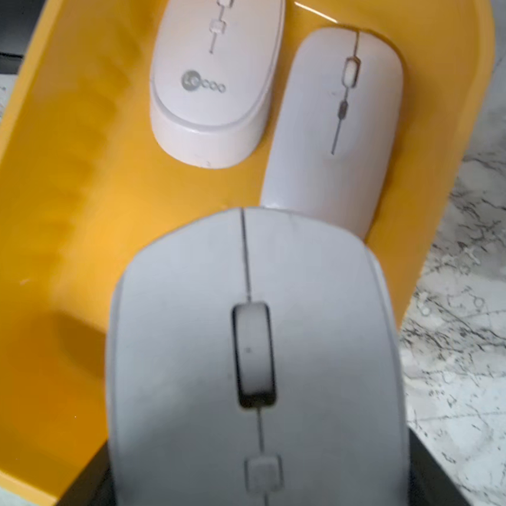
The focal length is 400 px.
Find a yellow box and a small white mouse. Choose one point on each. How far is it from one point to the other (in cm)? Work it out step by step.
Yellow box: at (81, 189), depth ≈ 20.5 cm
Small white mouse: at (258, 442), depth ≈ 7.0 cm
Difference in the image plane ≈ 11.0 cm
Depth difference = 20.5 − 7.0 = 13.5 cm
Total distance = √(difference in the image plane² + depth difference²) = √(11.0² + 13.5²) = 17.4 cm
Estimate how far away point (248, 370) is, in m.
0.071
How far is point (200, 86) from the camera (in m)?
0.185
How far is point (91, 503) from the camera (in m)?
0.070
